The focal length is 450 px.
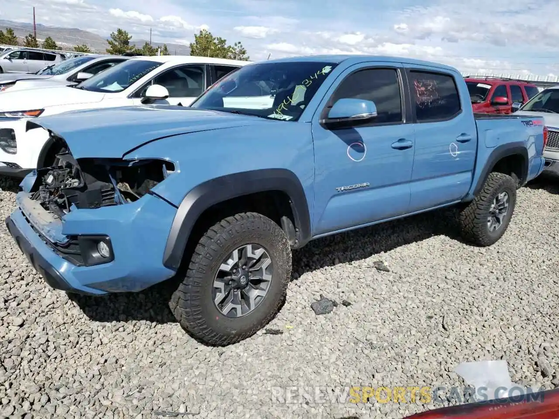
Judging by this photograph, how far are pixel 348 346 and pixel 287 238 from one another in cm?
83

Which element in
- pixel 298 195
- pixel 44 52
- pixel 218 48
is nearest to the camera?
pixel 298 195

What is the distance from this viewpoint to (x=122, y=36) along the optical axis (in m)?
38.0

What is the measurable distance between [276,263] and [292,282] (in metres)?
0.90

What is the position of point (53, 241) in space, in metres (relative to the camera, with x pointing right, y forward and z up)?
(-1.26, 2.51, -0.18)

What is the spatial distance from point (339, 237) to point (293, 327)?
173 cm

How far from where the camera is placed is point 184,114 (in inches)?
123

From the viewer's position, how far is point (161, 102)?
5.53 meters

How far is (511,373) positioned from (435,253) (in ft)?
6.17

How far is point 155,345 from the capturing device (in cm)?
287

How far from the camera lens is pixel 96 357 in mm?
2703

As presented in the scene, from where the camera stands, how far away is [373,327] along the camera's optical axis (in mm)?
3230

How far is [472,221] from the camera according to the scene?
4.68 metres

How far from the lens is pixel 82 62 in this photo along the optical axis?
380 inches

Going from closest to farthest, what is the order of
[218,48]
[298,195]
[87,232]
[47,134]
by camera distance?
[87,232]
[298,195]
[47,134]
[218,48]

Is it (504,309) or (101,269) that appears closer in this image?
(101,269)

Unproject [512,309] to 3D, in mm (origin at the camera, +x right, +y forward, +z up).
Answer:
(1892, 3646, -812)

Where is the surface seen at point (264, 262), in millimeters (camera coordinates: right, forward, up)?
(-94, 2869, -337)

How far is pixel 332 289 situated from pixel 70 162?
2192mm

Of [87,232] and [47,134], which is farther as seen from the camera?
[47,134]

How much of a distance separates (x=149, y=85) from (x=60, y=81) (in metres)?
2.32

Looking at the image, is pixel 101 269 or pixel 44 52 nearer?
pixel 101 269

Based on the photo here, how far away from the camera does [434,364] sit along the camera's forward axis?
2895mm
